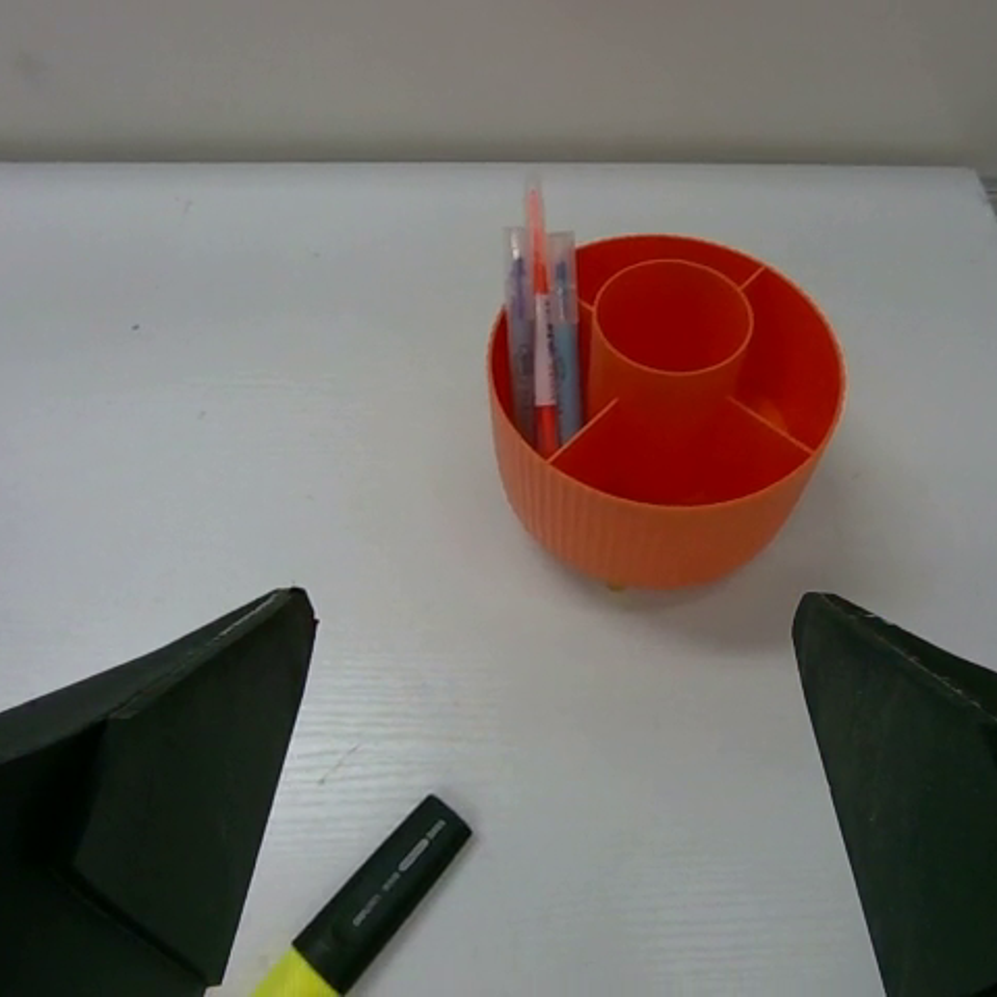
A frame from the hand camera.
Input: How much space is there between your fingertips and the yellow highlighter at (349, 933)? Tell me briefly.
Output: 8.5 in away.
